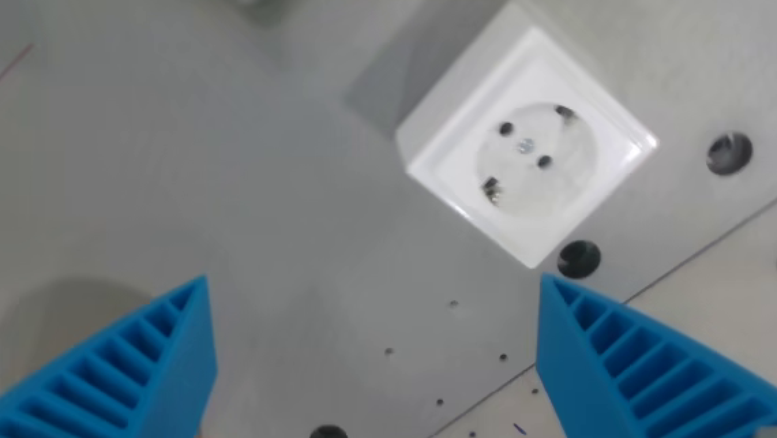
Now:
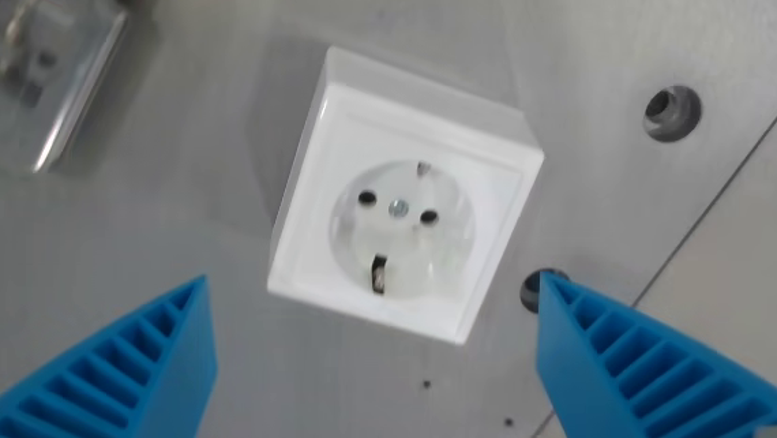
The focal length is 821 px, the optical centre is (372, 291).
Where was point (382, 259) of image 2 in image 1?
[495, 181]
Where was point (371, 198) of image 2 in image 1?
[508, 129]
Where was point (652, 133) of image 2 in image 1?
[708, 163]
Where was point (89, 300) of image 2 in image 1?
[214, 132]
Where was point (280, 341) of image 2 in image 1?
[355, 226]
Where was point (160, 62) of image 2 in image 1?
out of view
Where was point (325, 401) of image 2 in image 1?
[367, 290]
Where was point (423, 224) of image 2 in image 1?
[538, 165]
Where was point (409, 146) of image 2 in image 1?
[574, 99]
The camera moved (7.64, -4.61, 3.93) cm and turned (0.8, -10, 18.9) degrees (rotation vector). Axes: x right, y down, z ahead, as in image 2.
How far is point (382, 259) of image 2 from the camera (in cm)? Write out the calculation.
In image 1: (495, 181)
Lens distortion: small
Without the rotation = (495, 181) rotated by (-0.8, 10, -18.9) degrees = (601, 129)
Disparity in x = 601 - 382 = 219 px
Pixels from centre = 601 - 372 = 229 px
Depth = (focal length * move right - pixels from centre * move ahead) / disparity = (821 * 7.64 - 229 * 3.93) / 219 = (6272.44 - 899.97) / 219 = 5372.47 / 219 = 24.5 cm
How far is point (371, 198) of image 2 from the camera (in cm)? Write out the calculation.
In image 1: (508, 129)
Lens distortion: small
Without the rotation = (508, 129) rotated by (-0.8, 10, -18.9) degrees = (596, 74)
Disparity in x = 596 - 371 = 225 px
Pixels from centre = 596 - 372 = 224 px
Depth = (focal length * move right - pixels from centre * move ahead) / disparity = (821 * 7.64 - 224 * 3.93) / 225 = (6272.44 - 880.32) / 225 = 5392.12 / 225 = 24.0 cm
